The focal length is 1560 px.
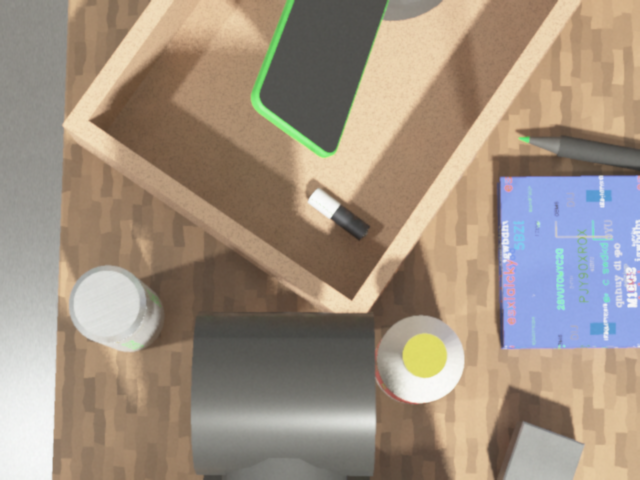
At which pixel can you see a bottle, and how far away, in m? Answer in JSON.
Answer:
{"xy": [418, 360], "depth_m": 1.046}

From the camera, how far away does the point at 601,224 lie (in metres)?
1.179

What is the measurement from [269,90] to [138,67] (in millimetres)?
148

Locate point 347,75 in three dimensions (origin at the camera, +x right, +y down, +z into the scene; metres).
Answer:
(0.020, -0.118, 1.122)

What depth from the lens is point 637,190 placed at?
46.53 inches

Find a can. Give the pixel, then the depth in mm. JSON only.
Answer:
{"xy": [116, 309], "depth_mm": 1062}

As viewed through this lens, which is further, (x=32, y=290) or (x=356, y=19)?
(x=32, y=290)

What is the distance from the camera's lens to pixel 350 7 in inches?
44.77

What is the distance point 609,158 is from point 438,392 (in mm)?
246

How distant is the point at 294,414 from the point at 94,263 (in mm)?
344

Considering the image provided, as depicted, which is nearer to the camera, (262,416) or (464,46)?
(262,416)

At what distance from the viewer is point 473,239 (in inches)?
47.34

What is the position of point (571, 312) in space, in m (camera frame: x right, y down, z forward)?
(0.189, 0.054, 1.171)

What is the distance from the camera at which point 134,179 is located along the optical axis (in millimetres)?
1178

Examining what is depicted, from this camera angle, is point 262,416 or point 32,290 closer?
point 262,416

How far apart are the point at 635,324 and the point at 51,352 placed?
1.070 meters

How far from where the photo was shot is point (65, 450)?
3.882 feet

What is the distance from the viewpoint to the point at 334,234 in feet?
3.937

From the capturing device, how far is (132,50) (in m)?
1.144
